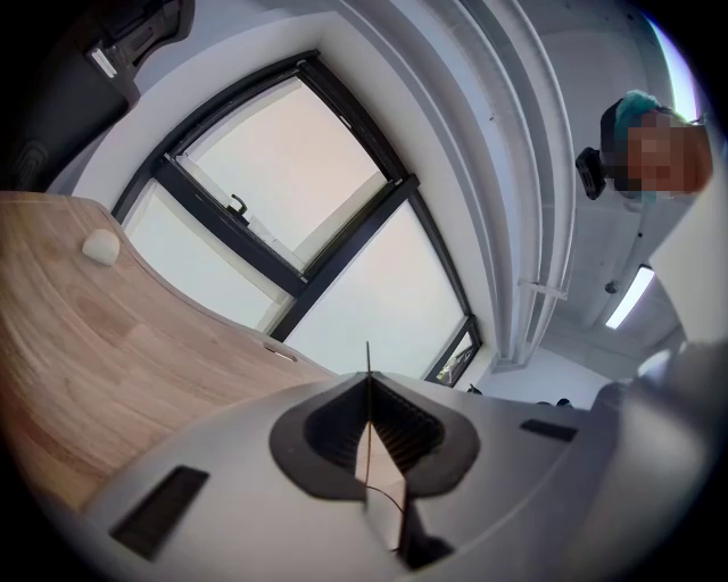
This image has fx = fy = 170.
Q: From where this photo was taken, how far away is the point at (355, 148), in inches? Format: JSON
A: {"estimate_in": 28.7}
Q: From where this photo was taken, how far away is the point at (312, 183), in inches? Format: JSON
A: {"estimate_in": 27.4}
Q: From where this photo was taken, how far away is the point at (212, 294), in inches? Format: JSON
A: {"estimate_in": 23.4}
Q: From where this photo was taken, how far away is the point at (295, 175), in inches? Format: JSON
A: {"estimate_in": 25.5}
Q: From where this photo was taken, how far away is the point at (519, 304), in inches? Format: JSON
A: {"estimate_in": 54.4}
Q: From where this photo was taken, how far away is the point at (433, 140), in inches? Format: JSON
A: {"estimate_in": 23.7}
